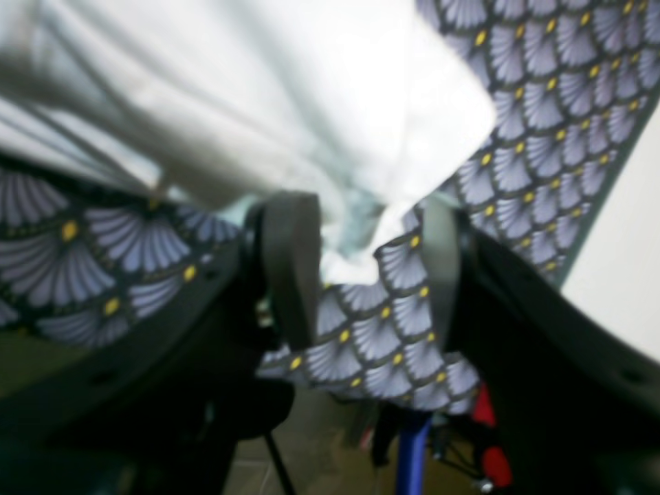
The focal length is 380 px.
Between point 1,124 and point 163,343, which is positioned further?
point 1,124

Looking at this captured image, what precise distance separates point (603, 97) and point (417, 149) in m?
0.165

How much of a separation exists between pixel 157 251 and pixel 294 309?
8.2 cm

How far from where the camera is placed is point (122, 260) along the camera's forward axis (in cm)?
14.3

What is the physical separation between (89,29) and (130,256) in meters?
0.072

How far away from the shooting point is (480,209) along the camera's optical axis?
201mm

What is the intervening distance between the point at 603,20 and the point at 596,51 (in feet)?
0.055

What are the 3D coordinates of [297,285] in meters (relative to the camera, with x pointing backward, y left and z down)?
(-0.085, 0.007, 0.009)

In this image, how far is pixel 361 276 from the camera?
17.9cm

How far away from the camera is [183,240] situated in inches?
5.89

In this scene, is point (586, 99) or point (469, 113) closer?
point (469, 113)

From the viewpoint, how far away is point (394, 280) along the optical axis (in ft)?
0.630

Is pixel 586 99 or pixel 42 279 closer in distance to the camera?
pixel 42 279

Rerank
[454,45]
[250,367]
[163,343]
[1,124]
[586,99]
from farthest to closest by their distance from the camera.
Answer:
[586,99] → [454,45] → [1,124] → [250,367] → [163,343]

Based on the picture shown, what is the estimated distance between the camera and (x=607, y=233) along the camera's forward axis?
0.255 m

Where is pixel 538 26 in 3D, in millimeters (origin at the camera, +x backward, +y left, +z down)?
(-187, -110, -116)

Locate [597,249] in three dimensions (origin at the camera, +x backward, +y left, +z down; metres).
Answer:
(-0.255, -0.196, 0.002)

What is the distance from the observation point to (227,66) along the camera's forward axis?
4.92 inches

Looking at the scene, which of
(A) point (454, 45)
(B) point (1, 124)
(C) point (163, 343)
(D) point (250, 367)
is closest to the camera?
(C) point (163, 343)

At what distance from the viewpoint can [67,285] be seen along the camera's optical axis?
0.138 m

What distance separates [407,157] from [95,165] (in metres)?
0.104

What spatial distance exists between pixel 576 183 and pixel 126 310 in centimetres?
25.4

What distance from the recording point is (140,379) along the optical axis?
0.059 m
